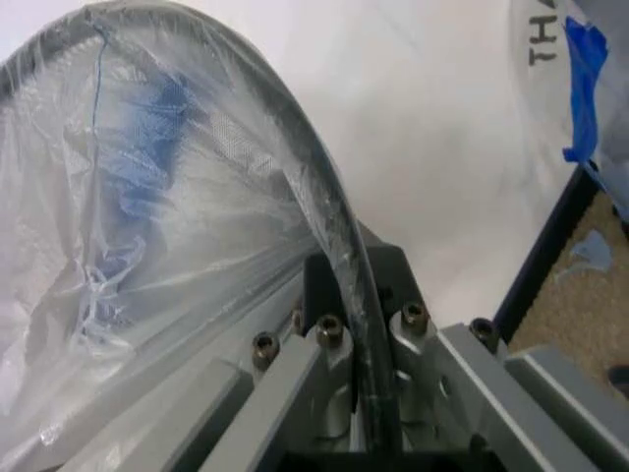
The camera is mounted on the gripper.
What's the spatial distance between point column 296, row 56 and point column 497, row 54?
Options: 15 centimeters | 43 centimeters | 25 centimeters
25 centimeters

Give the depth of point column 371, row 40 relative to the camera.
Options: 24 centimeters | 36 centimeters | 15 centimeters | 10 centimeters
36 centimeters

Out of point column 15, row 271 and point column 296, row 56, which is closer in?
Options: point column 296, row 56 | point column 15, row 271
point column 15, row 271

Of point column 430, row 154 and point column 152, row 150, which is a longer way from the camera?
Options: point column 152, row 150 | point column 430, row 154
point column 430, row 154

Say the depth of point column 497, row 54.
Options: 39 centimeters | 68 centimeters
39 centimeters

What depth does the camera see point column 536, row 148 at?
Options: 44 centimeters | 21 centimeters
44 centimeters

